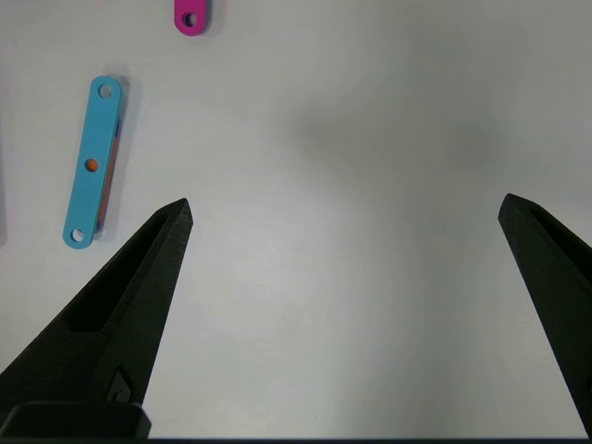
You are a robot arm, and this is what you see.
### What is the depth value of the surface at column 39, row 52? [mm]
281 mm

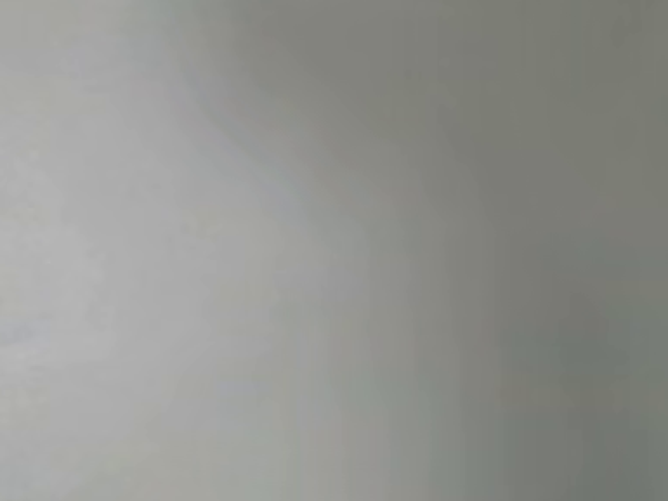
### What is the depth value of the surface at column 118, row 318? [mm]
298 mm

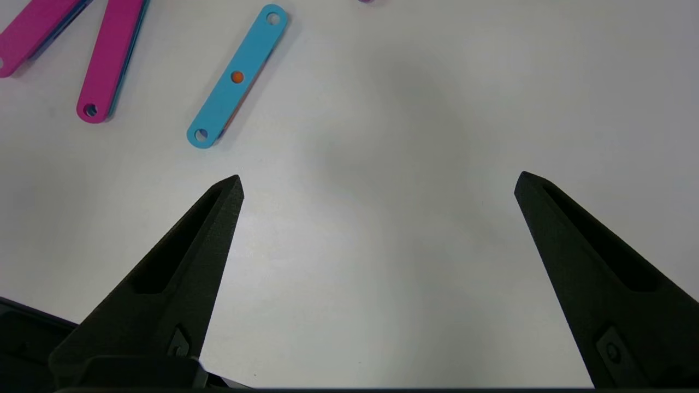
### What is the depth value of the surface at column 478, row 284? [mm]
304 mm

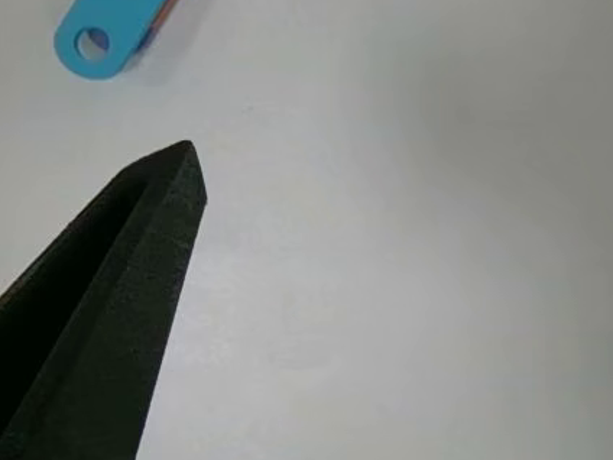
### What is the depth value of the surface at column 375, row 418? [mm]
294 mm

